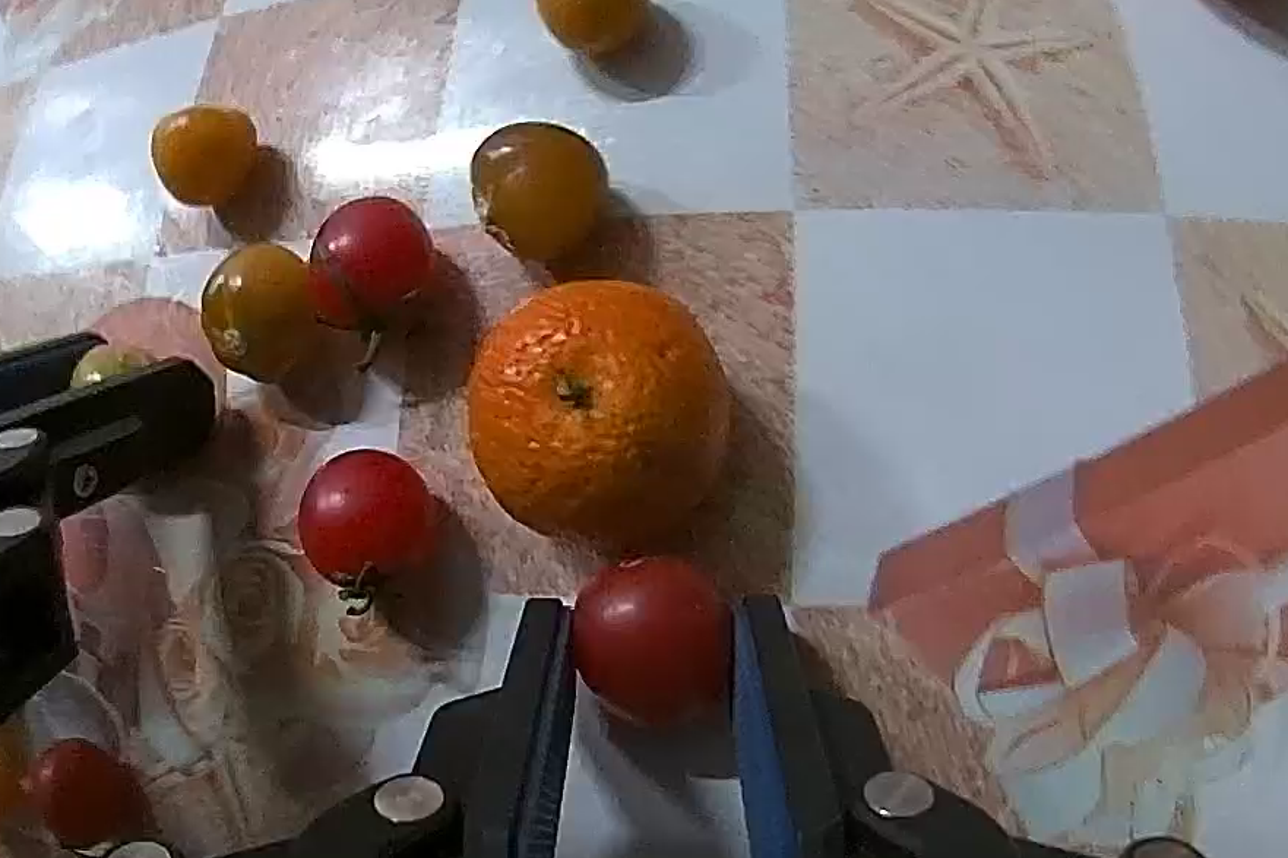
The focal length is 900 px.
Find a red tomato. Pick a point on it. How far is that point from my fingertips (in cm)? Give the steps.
Where the fingertips would meet: pixel (654, 649), depth ≈ 12.9 cm
Red tomato: pixel (648, 620), depth ≈ 11.2 cm
Forward = object depth - fingertip depth = 11.2 - 12.9 = -1.7 cm
Right of the fingertips ≈ -0.1 cm
Down from the fingertips ≈ -0.9 cm
Distance = sqrt(forward^2 + right^2 + down^2) = sqrt((-1.7)^2 + (-0.1)^2 + (-0.9)^2) = 1.9 cm
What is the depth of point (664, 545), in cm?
13.5
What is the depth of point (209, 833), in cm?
13.6
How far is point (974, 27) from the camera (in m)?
0.15
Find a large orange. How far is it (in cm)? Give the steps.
Location: (598, 402)
Edge pixels: (467, 412), (730, 412)
Apparent size = 730 - 467 = 263 px
Real size ≈ 3.5 cm
Distance = focal length * real size / apparent size = 900 * 3.5 / 263 = 12.0 cm
